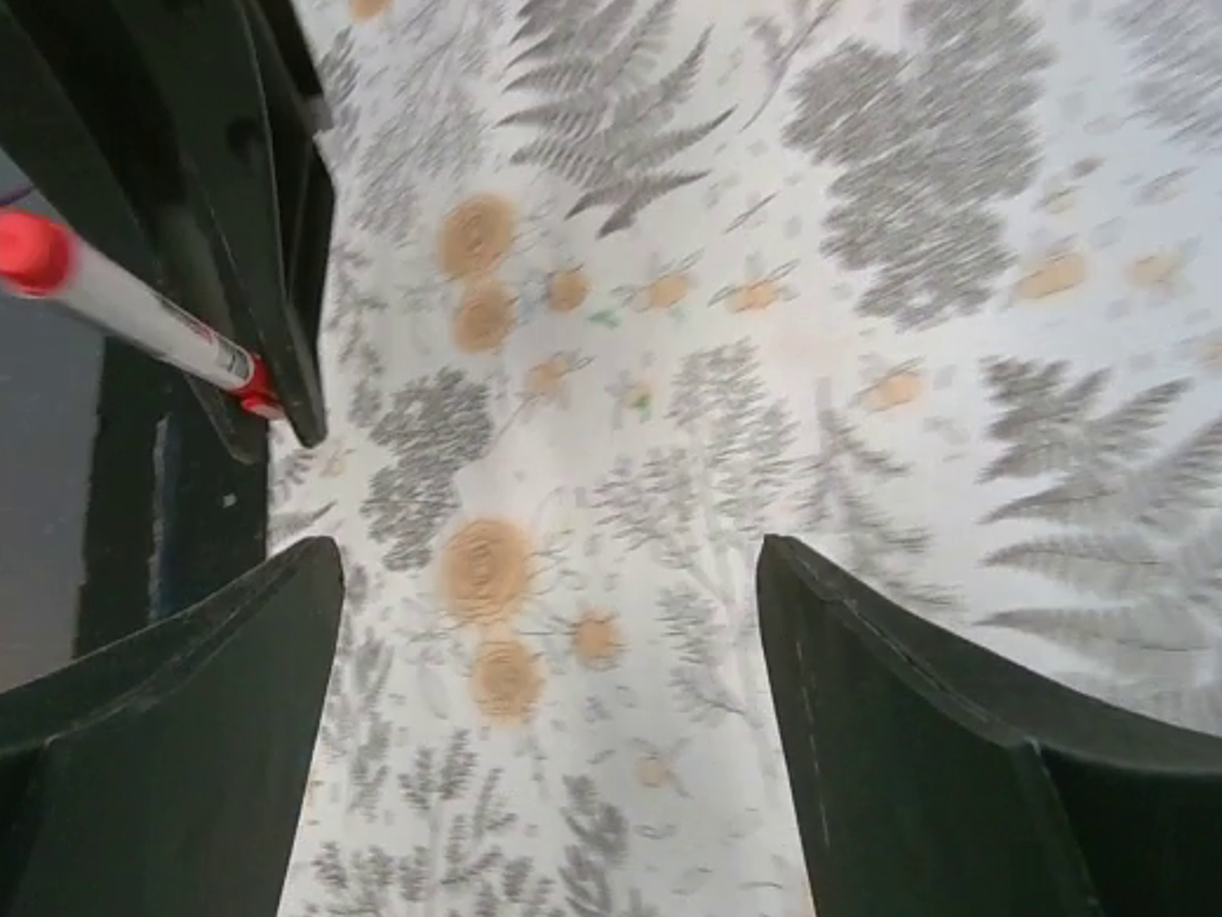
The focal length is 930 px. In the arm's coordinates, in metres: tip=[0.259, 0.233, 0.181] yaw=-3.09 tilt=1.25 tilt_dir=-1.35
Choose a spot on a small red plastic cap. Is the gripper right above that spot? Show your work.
Small red plastic cap: pixel (22, 248)
Going straight down, the gripper lands at: (793, 661)
Error right in the image ≈ -0.041 m
Error up in the image ≈ 0.030 m
Image right, in the arm's axes = (cos(yaw), sin(yaw)) = (cos(-3.09), sin(-3.09)) = (-0.999, -0.052)
Image up, in the arm's axes = (-sin(yaw), cos(yaw)) = (0.052, -0.999)
Move = error right × image right + error up × image up = -0.041 × (-0.999, -0.052) + 0.030 × (0.052, -0.999) = (0.043, -0.028) m
New position = tip + move = (0.259, 0.233) + (0.043, -0.028) = (0.302, 0.205) m
Length of the move = √(0.043² + (-0.028)²) = 0.051 m
Lined up (within 0.02 m)? 0.051 ≥ 0.02, so no
